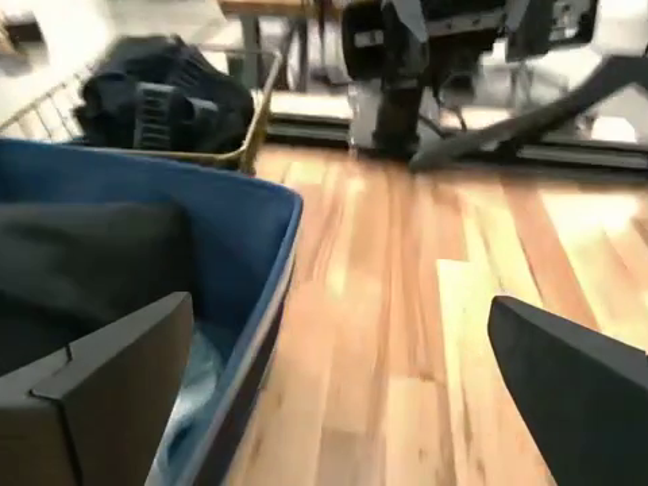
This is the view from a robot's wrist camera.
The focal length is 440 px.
Question: Is the spot at pixel [10, 27] more than 200 centimetres from where the picture was taken?
(a) Yes
(b) No
Answer: a

Question: Which object has the greater depth, the spot at pixel [400, 289] or the spot at pixel [589, 220]?
(a) the spot at pixel [589, 220]
(b) the spot at pixel [400, 289]
Answer: a

Question: What's the spatial distance between the spot at pixel [53, 207] and the spot at pixel [543, 262]?
(a) 43.0 centimetres
(b) 21.7 centimetres
(c) 85.2 centimetres
Answer: a

Question: Determine the additional camera distance of the spot at pixel [432, 232] over the spot at pixel [53, 207].
(a) 38.4 centimetres
(b) 22.3 centimetres
Answer: b

Question: Between the spot at pixel [432, 232] and the spot at pixel [301, 451], how far is it?
(a) 27.5 centimetres
(b) 14.3 centimetres
(c) 7.4 centimetres
(d) 3.9 centimetres
Answer: a

